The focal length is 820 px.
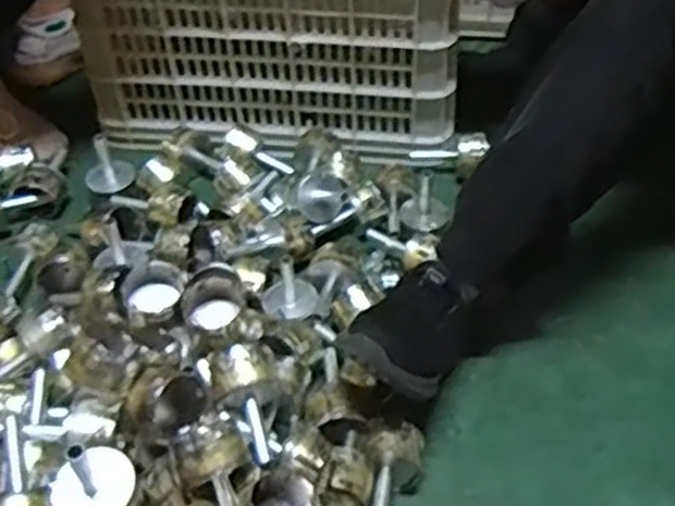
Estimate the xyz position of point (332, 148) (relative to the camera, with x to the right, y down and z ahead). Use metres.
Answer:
(-0.004, -0.145, 1.115)

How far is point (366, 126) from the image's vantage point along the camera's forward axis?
1.144 m

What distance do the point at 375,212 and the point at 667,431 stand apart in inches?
16.72

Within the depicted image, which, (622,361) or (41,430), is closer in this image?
(41,430)

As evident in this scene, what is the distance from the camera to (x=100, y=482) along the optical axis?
67.9 cm

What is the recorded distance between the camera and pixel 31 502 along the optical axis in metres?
0.681

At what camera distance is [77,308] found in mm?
878

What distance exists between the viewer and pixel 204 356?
33.24 inches

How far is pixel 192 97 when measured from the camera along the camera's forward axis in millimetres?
1146

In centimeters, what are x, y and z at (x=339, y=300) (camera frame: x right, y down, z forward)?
(0.4, 5.2, 91.2)

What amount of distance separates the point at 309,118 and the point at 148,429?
538 millimetres

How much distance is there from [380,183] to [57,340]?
1.441 feet

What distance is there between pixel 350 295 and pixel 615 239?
372mm

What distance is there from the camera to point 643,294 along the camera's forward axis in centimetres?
97.8

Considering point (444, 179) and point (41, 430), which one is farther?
point (444, 179)

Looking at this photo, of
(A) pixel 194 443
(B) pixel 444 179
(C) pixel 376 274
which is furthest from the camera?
(B) pixel 444 179

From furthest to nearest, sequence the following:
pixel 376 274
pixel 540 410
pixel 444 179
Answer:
pixel 444 179 → pixel 376 274 → pixel 540 410

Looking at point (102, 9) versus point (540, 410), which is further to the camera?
point (102, 9)

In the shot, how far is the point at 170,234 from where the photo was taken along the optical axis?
0.993 m

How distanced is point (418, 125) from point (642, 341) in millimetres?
422

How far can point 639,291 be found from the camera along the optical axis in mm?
983

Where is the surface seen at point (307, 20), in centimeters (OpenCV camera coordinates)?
(-3.7, -30.2, 104.2)

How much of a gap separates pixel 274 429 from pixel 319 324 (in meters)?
0.121
